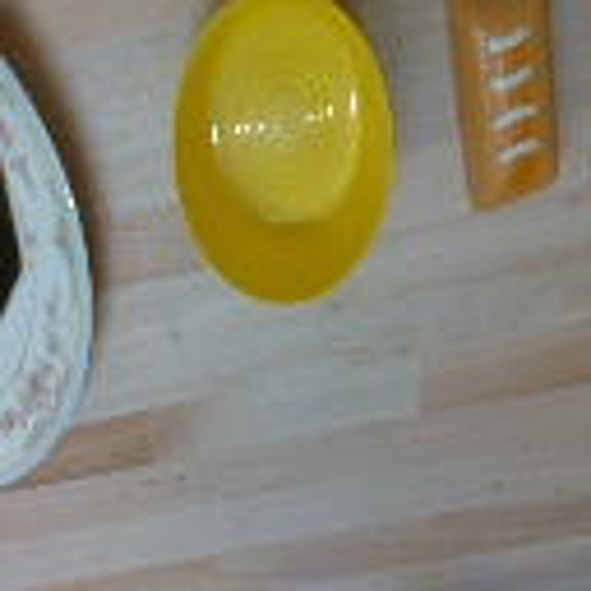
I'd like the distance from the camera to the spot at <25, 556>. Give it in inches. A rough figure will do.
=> 18 in.
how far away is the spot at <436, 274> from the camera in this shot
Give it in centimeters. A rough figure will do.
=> 38 cm.
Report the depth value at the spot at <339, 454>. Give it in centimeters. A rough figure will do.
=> 43 cm.
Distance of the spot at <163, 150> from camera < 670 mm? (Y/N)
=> Y.
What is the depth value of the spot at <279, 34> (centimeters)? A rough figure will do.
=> 33 cm.
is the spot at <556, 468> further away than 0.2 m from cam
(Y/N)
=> Y.
